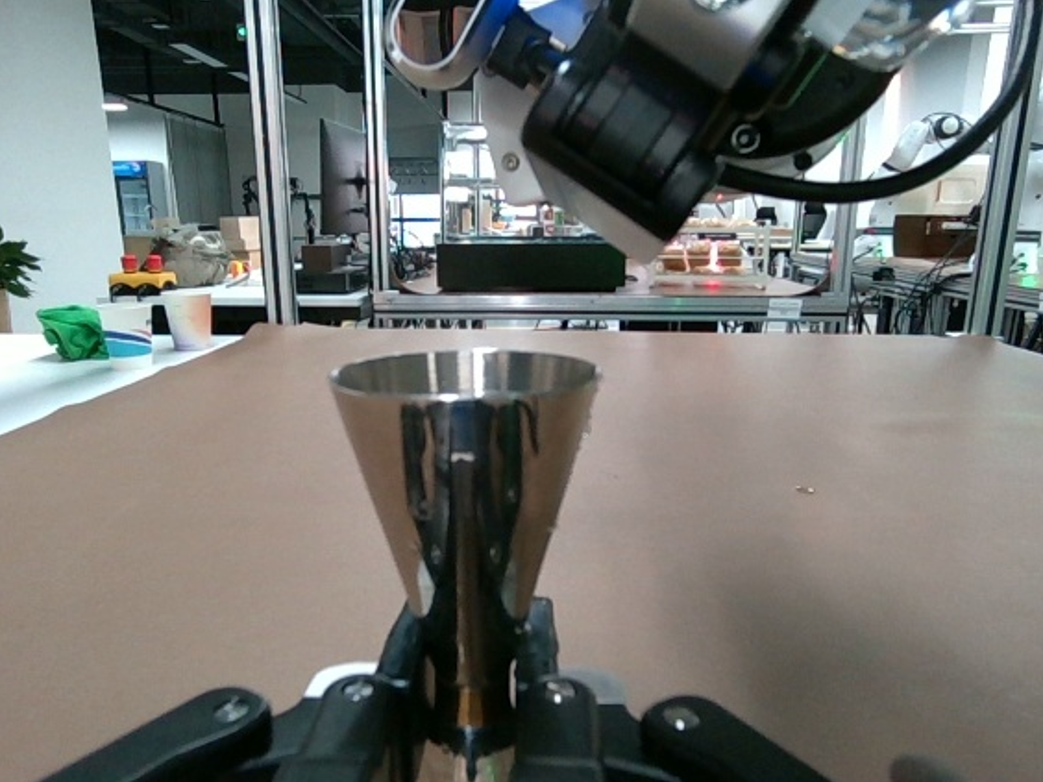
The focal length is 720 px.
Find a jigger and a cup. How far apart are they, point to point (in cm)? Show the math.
Jigger: pixel (465, 435), depth ≈ 10.7 cm
Cup: pixel (122, 320), depth ≈ 96.7 cm
Difference in the image plane ≈ 54.3 cm
Depth difference = 96.7 − 10.7 = 86.0 cm
Distance = √(difference in the image plane² + depth difference²) = √(54.3² + 86.0²) = 101.7 cm
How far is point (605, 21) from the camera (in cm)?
20.0
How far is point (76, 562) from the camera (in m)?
0.40
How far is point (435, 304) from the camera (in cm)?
174.3
